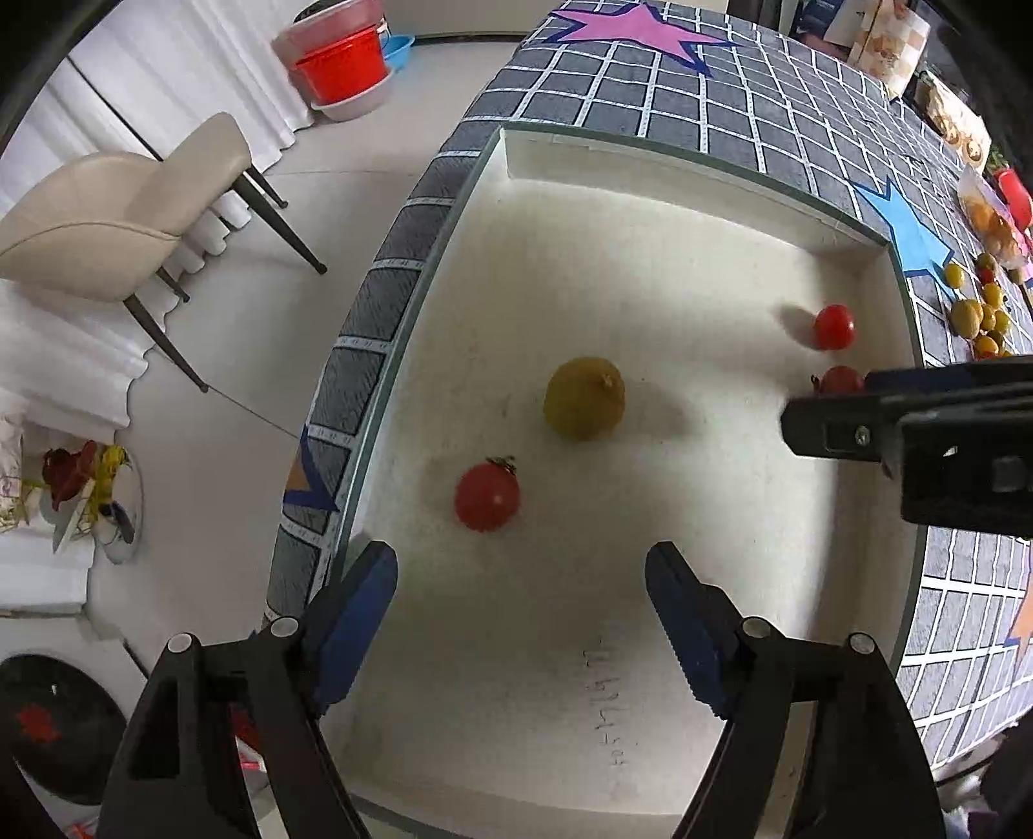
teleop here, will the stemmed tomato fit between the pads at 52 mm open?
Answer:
yep
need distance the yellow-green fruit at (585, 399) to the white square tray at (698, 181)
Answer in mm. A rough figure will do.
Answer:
Approximately 129 mm.
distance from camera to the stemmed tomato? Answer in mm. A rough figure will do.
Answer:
121 mm from the camera.
